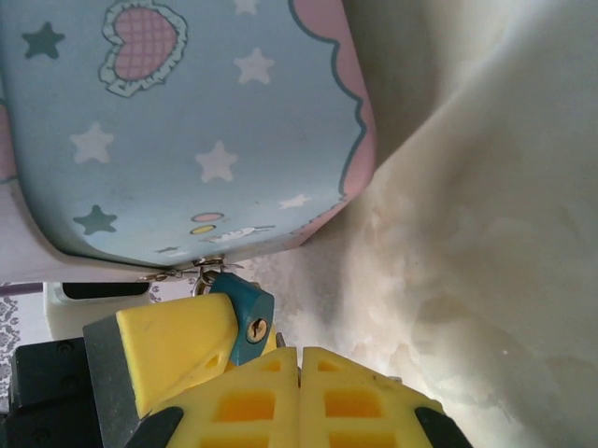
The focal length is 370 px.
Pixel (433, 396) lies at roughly 0.105 m from the camera.
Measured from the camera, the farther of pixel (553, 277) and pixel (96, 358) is pixel (96, 358).
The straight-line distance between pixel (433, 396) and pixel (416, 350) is 0.013 m.
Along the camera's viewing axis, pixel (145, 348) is 0.112 m out.
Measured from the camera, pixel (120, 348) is 0.119 m away.
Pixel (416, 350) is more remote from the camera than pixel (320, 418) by 0.049 m.
